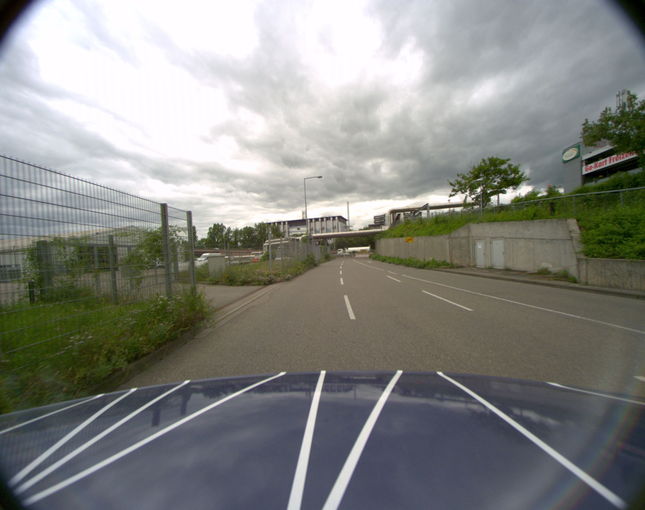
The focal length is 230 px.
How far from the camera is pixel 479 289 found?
346 inches

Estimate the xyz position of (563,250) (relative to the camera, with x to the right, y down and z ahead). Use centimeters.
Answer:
(1117, -32, 1057)

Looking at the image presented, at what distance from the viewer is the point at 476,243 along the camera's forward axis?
53.7 ft

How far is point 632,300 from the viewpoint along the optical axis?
6530 mm

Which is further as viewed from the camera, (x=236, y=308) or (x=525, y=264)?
(x=525, y=264)

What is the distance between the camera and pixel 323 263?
3493 centimetres

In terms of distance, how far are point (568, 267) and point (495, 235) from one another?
6220 mm

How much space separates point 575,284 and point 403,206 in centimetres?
3898

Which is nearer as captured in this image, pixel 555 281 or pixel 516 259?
pixel 555 281

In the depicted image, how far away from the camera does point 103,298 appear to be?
248 inches

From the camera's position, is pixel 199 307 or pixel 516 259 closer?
pixel 199 307

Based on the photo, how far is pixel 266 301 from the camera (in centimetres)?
826

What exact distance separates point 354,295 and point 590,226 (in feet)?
33.4

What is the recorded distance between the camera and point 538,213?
1221cm

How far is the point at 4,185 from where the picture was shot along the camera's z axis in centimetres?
234

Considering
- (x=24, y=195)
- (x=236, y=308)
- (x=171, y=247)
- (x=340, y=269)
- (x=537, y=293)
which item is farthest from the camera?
(x=340, y=269)

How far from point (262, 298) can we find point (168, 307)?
4413mm

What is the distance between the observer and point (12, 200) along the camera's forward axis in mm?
2423

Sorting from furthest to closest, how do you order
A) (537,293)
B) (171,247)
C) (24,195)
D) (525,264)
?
(525,264) > (537,293) > (171,247) > (24,195)

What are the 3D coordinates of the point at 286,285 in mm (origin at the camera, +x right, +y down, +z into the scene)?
(-2038, 1503, 12331)

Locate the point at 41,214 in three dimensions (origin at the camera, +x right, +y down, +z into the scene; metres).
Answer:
(-3.26, -0.50, 2.62)

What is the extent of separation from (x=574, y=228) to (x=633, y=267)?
3.43 metres

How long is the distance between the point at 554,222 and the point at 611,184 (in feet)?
17.1
